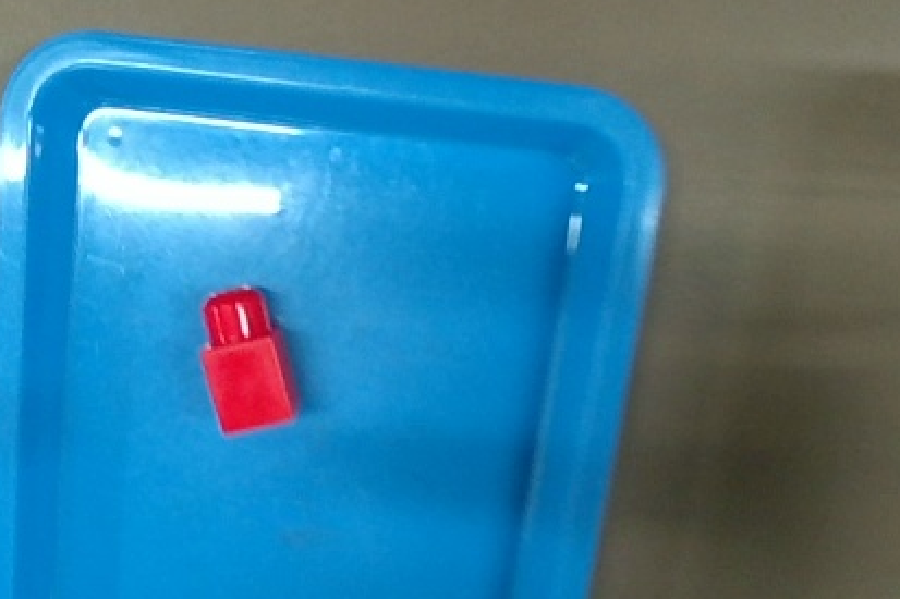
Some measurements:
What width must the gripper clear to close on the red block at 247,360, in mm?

~34 millimetres.

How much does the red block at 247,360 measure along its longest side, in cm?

~5.9 centimetres.

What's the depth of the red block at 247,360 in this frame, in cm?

~35.3 centimetres.

